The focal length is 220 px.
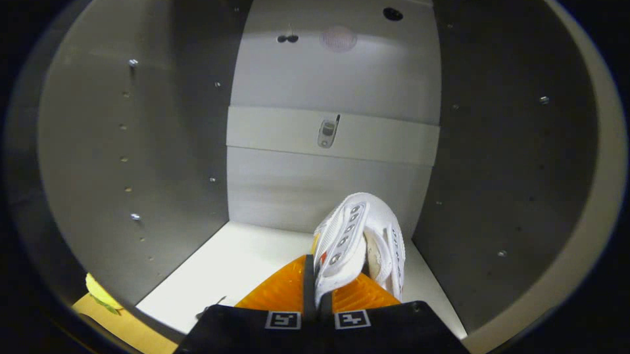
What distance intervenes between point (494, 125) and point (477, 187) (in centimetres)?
8.2

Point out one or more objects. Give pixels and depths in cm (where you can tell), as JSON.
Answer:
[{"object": "white shoe", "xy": [360, 239]}, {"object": "open shoe cabinet", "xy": [89, 133]}, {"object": "small metal fitting", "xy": [326, 132], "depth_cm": 31.2}]

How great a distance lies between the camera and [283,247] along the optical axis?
316mm

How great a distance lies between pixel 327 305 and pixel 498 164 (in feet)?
0.69

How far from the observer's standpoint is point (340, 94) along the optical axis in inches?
11.64

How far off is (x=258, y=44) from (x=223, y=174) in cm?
25.6

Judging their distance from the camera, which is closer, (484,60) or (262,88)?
(484,60)

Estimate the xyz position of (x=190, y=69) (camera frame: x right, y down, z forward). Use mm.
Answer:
(-148, -141, 191)

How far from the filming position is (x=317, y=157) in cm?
32.5

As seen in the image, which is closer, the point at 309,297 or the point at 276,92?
the point at 309,297

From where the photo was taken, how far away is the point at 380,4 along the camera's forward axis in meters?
0.24

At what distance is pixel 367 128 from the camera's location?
30.4 centimetres

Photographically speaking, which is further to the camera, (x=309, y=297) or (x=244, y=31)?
(x=244, y=31)

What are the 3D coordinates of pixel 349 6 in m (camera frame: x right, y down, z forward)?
(0.057, -0.326, 0.247)

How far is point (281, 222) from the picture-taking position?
365mm

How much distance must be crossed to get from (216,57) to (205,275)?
1.103 feet

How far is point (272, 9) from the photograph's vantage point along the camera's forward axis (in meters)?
0.26

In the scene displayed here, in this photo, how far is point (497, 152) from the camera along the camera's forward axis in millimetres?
161
